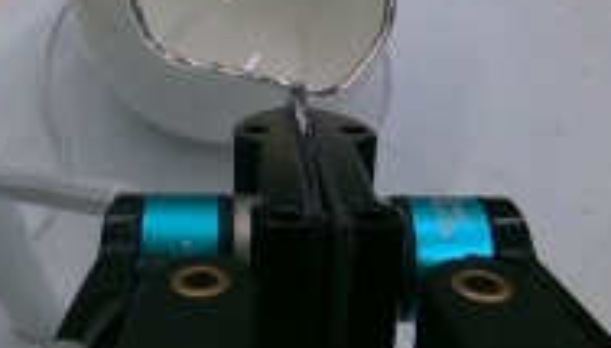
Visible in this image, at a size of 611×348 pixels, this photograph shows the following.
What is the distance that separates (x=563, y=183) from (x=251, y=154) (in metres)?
0.270

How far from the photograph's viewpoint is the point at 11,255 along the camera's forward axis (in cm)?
20.0

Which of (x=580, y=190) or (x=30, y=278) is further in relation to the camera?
(x=580, y=190)

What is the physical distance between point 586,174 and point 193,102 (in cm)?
20.3

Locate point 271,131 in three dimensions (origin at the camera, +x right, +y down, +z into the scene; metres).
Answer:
(-0.006, -0.007, 0.120)

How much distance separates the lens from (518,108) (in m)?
0.368

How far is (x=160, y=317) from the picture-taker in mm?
67

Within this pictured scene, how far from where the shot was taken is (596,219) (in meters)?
0.344

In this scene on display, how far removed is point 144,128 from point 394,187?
0.387 ft

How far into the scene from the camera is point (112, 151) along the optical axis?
0.304 m

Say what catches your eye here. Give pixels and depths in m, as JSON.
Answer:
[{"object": "bowl", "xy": [193, 95], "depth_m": 0.252}]

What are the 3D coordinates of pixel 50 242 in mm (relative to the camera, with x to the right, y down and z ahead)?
(-105, 28, 282)

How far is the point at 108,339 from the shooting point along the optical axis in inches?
2.89

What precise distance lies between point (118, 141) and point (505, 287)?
25.5cm

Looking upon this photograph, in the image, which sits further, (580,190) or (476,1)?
(476,1)

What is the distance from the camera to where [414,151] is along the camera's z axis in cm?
34.5

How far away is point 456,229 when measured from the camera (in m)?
0.088

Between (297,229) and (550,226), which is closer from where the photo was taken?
(297,229)
